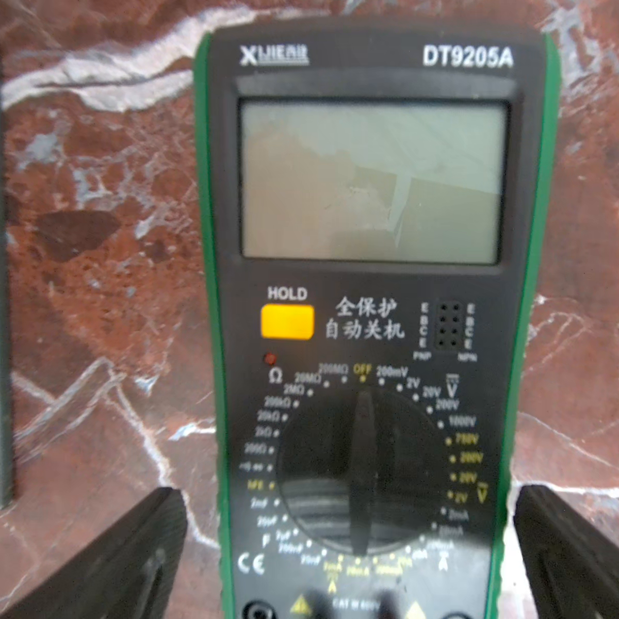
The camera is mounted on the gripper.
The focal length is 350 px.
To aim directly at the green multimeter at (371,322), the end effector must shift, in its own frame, up.
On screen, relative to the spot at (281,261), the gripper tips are lower.
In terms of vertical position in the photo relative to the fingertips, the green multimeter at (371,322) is further up.
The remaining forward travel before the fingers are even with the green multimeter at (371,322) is 1cm.
